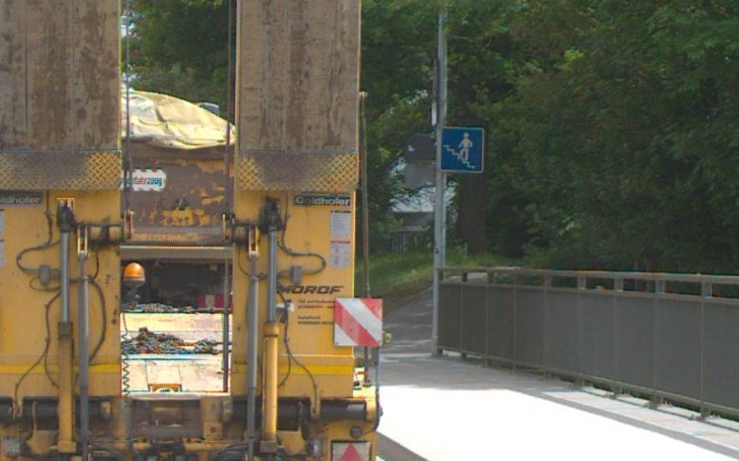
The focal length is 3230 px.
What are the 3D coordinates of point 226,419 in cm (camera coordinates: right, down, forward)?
(-83, 109, 1881)

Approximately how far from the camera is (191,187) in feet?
97.8

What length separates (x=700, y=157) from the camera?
1472 inches

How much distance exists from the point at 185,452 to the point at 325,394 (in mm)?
879

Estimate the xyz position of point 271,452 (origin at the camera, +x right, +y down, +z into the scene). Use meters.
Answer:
(-0.57, 1.28, 18.83)

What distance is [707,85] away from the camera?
3699cm

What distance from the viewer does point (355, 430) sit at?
18.9 meters

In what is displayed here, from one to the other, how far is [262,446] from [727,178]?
1801cm

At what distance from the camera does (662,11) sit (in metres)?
37.5

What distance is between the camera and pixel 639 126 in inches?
1493

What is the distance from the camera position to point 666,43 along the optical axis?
35776 mm

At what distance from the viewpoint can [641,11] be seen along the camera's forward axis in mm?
37609

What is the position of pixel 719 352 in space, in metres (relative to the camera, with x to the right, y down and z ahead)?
(2.98, 1.03, 27.66)

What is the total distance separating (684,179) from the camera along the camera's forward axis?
37.0m
